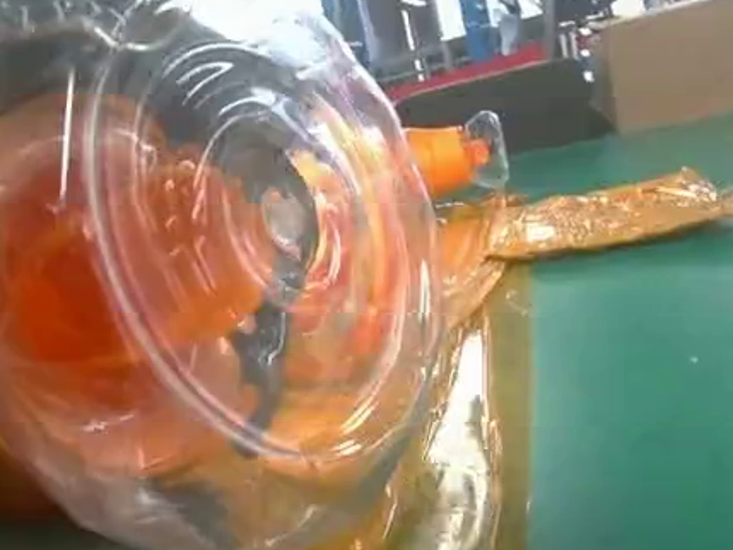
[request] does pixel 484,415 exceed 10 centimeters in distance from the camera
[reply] yes
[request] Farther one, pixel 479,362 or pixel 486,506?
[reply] My answer is pixel 479,362.
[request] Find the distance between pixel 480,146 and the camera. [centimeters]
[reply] That's 62.3 centimeters.
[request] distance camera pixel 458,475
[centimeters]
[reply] The camera is 21.0 centimeters from pixel 458,475.
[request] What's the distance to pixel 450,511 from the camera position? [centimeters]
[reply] 19.3 centimeters, roughly.
